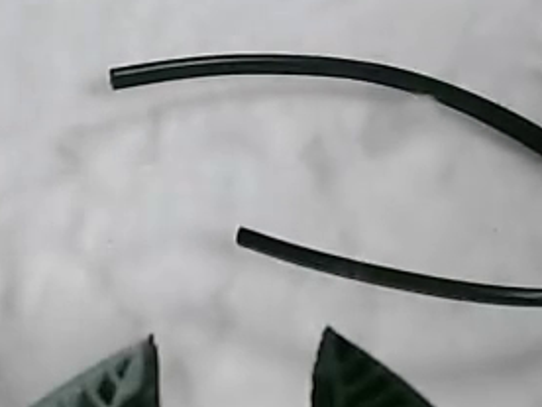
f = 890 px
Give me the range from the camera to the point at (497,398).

15.6 cm.

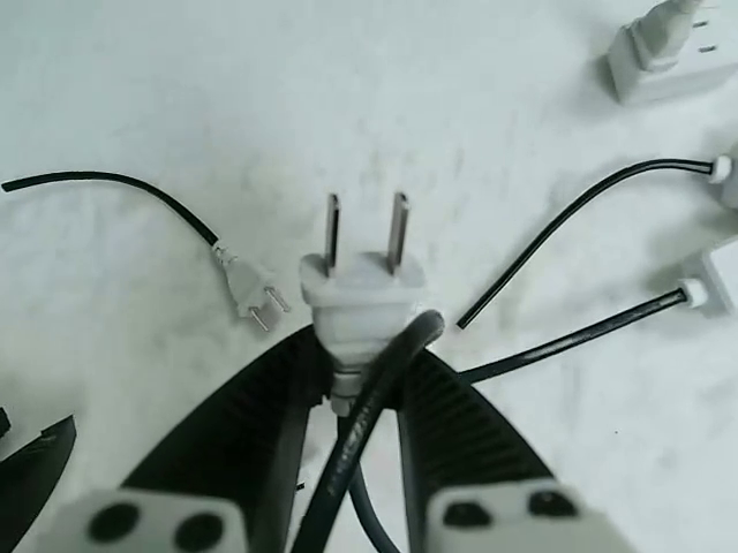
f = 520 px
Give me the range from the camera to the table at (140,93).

29.9 cm.

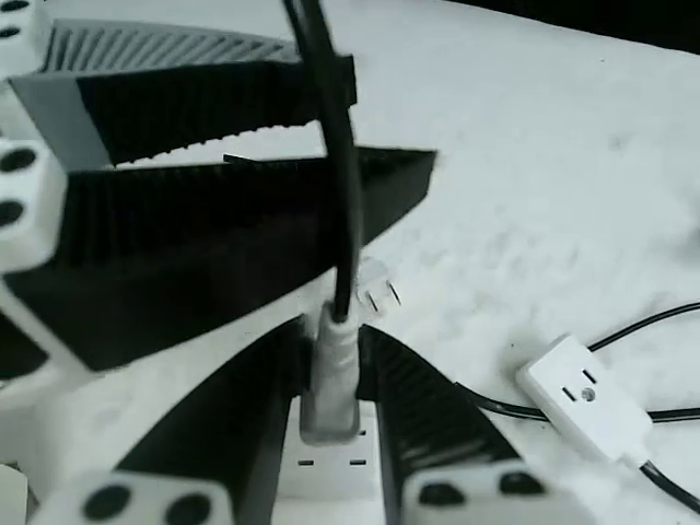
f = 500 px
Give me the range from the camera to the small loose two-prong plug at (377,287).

27.5 cm.

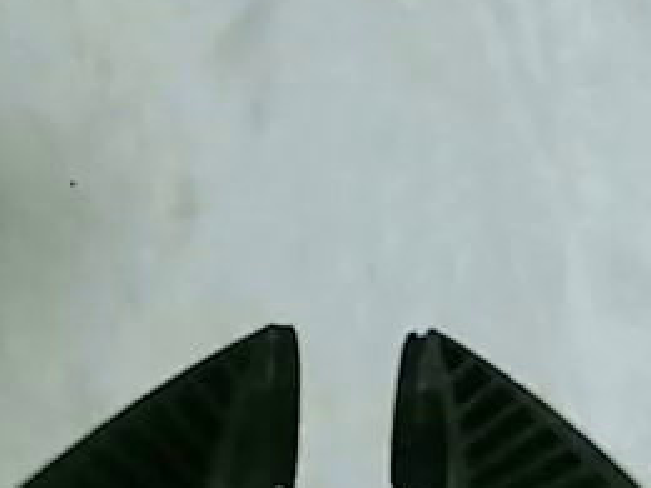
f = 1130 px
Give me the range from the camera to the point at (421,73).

20.8 cm.

